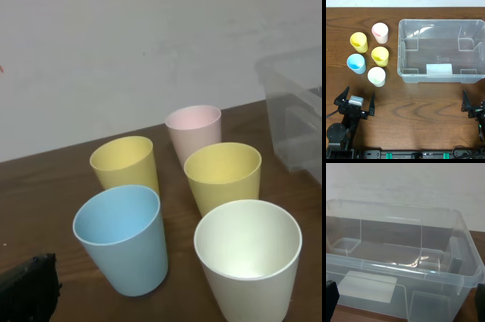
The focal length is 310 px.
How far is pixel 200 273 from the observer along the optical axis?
0.300 m

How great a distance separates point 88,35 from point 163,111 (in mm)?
190

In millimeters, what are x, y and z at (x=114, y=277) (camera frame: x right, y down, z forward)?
(-40, 102, 276)

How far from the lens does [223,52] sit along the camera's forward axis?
0.567m

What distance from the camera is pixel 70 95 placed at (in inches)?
23.15

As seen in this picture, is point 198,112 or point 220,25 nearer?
point 198,112

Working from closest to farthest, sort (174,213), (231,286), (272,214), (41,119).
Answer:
(231,286)
(272,214)
(174,213)
(41,119)

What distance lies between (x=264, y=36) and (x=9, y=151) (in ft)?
1.760

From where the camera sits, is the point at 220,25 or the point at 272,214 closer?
the point at 272,214

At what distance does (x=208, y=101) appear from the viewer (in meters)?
0.613

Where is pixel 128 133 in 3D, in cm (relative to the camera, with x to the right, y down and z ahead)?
(-6.2, -5.5, 62.7)

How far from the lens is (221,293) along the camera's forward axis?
0.711ft

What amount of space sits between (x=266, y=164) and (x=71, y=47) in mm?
385

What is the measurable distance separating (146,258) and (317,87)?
327mm

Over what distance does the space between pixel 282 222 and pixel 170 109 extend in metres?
0.420

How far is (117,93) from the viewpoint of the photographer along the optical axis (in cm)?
59.2

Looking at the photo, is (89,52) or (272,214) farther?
(89,52)

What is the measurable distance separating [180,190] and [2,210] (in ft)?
0.885

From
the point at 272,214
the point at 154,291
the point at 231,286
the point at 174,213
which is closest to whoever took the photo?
the point at 231,286

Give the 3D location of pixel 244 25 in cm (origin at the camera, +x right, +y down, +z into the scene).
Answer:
(15.3, -25.0, 54.6)

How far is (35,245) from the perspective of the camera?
396 millimetres

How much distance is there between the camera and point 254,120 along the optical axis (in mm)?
559

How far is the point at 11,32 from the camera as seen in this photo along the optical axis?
532 mm
